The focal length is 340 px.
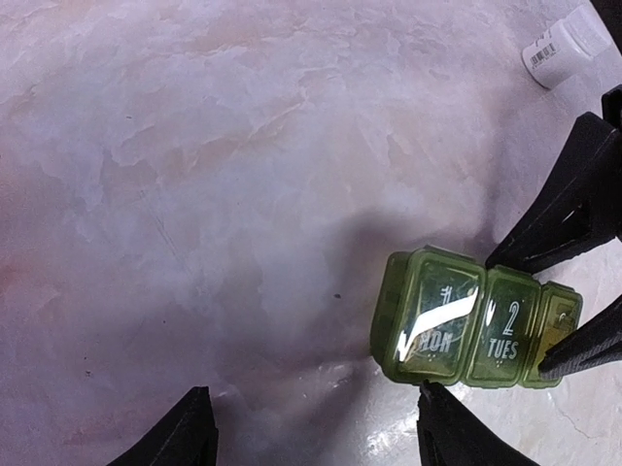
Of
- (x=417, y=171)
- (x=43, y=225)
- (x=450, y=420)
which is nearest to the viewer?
(x=450, y=420)

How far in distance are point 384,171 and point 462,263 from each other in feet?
0.17

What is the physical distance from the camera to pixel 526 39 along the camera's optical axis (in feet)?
0.60

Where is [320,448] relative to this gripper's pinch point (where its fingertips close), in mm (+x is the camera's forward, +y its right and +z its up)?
(9, 2, -24)

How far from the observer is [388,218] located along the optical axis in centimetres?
12.7

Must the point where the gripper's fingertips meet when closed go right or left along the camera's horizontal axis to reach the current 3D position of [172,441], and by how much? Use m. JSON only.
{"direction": "left", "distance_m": 0.033}

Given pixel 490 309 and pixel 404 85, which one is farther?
pixel 404 85

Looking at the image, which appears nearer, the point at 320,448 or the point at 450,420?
the point at 450,420

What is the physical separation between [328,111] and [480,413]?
0.462 ft

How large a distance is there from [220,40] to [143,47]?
34mm

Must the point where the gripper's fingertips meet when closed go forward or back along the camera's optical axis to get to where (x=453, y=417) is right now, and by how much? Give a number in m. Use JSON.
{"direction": "back", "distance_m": 0.024}

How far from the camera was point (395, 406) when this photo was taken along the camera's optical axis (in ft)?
0.37

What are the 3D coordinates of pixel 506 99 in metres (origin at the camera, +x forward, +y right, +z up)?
(0.160, 0.109, 0.075)

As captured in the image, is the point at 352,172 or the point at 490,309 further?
the point at 352,172

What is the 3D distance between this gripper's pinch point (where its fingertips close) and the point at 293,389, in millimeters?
14

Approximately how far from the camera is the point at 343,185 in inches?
4.94

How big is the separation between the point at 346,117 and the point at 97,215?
10.1 cm

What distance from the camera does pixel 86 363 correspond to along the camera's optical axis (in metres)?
0.09

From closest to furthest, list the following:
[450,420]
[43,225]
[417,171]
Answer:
[450,420] < [43,225] < [417,171]

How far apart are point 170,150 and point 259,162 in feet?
0.11

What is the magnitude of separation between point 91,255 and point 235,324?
0.180 ft

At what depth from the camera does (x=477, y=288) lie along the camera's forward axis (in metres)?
0.10

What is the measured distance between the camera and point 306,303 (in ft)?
0.37

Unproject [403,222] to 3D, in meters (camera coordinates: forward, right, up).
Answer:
(0.128, 0.035, 0.004)

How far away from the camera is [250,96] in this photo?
0.12 meters

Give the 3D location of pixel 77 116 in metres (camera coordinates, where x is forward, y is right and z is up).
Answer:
(0.107, -0.092, 0.046)

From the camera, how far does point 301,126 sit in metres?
0.13
